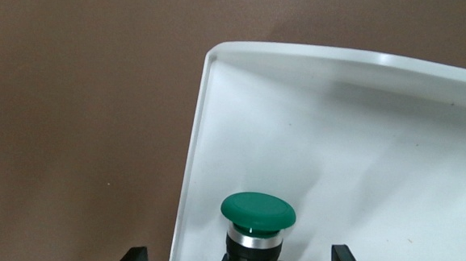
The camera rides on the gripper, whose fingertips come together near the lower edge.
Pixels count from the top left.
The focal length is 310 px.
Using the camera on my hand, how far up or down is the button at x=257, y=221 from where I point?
Up 2.2 centimetres.

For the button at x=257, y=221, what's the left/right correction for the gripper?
Right 0.9 centimetres.

